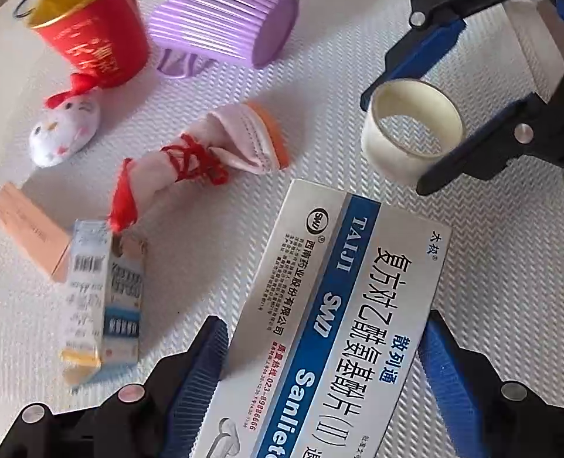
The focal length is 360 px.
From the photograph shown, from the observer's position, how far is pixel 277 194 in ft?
0.578

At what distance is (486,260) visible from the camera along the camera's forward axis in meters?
0.152

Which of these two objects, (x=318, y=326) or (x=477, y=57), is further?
(x=477, y=57)

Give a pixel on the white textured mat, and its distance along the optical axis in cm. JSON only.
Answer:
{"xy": [469, 79], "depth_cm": 18.4}

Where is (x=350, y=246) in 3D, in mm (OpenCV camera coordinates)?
(21, 5, 110)

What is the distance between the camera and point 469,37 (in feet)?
0.640

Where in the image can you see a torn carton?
(106, 296)

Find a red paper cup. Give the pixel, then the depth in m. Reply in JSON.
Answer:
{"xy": [88, 15], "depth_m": 0.154}

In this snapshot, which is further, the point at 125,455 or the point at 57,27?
the point at 57,27

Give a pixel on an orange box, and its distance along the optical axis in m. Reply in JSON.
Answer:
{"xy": [30, 232], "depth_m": 0.182}

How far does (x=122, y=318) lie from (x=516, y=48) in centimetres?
28.4

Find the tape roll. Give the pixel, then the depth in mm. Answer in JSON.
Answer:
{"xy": [381, 144], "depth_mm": 128}

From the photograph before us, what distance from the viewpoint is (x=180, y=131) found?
0.191m

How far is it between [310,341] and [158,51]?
8.59 inches

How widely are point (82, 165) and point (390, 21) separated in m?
0.212

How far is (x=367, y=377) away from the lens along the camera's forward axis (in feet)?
0.321

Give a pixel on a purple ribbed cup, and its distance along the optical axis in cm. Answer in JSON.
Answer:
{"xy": [223, 15], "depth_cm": 14.6}

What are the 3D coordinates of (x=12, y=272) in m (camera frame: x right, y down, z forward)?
(-0.177, 0.026, 0.190)

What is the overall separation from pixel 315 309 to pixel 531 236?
12.4 centimetres

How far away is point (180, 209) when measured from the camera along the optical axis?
183mm

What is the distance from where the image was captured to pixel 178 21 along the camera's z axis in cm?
15.0

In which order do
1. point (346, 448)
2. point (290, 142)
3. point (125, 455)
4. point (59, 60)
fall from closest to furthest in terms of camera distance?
point (125, 455) < point (346, 448) < point (290, 142) < point (59, 60)

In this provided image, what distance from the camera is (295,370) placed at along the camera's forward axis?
0.101 metres
